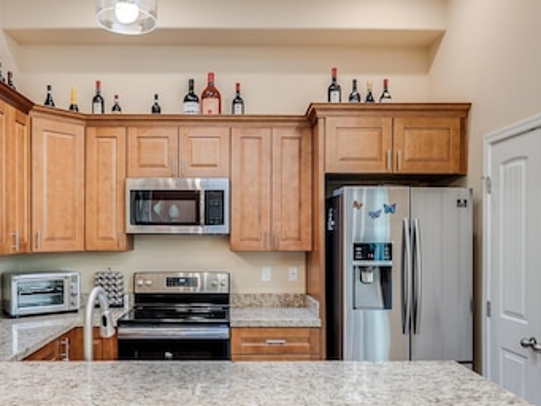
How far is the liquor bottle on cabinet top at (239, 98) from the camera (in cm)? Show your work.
Opposite edges: (238, 81), (238, 115)
Physical span ≈ 25.9 cm
Span in pixels = 115 − 81 = 34 px
Focal length ≈ 470 px
Depth = focal length × physical span / span in pixels = 470 × 25.9 / 34 = 358.0 cm
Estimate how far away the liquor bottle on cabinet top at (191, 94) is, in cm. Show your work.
Opposite edges: (191, 78), (191, 114)
Physical span ≈ 27.7 cm
Span in pixels = 114 − 78 = 36 px
Depth = focal length × physical span / span in pixels = 470 × 27.7 / 36 = 361.6 cm
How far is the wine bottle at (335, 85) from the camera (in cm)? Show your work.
Opposite edges: (334, 67), (334, 103)
Physical span ≈ 28.0 cm
Span in pixels = 103 − 67 = 36 px
Depth = focal length × physical span / span in pixels = 470 × 28.0 / 36 = 365.6 cm
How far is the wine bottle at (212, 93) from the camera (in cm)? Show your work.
Opposite edges: (211, 71), (211, 114)
Physical span ≈ 33.7 cm
Span in pixels = 114 − 71 = 43 px
Depth = focal length × physical span / span in pixels = 470 × 33.7 / 43 = 368.3 cm
